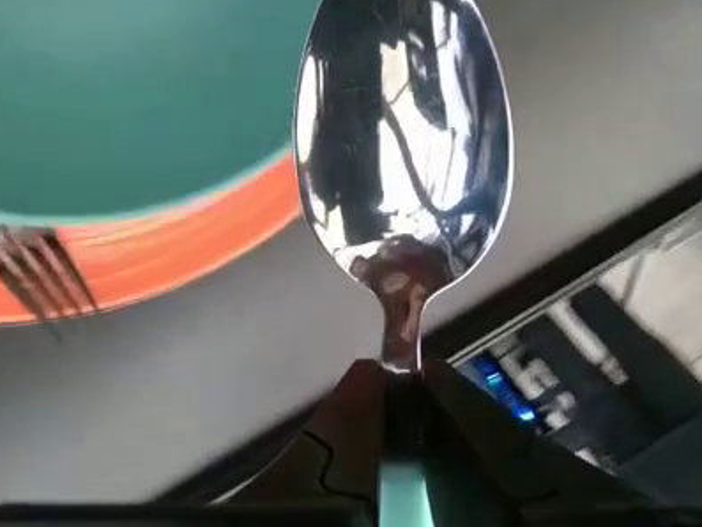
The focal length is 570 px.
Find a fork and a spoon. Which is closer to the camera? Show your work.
Fork: at (25, 255), depth ≈ 20.4 cm
Spoon: at (402, 108), depth ≈ 10.1 cm
Compare the depths: 10.1 < 20.4
Answer: spoon
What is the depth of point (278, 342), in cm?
37.2
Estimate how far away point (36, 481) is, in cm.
35.9
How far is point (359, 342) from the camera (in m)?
0.42
